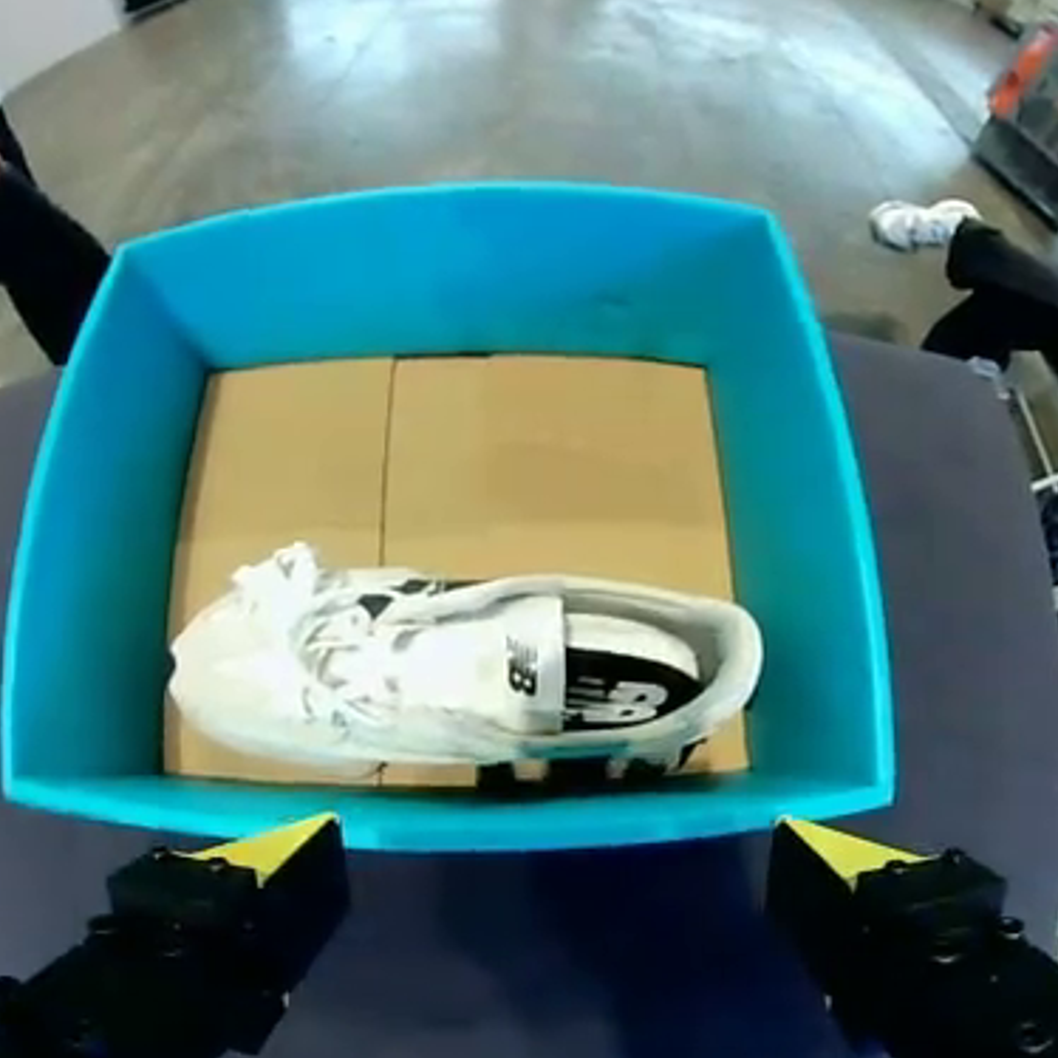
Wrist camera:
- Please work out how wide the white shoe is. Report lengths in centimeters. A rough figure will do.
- 7 cm
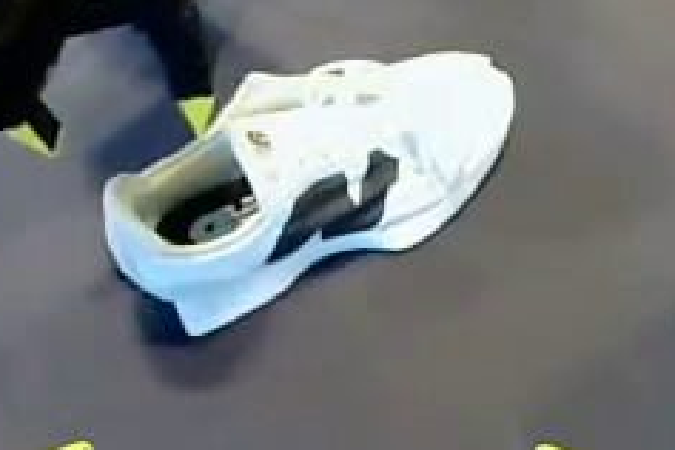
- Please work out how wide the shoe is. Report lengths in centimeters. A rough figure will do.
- 13 cm
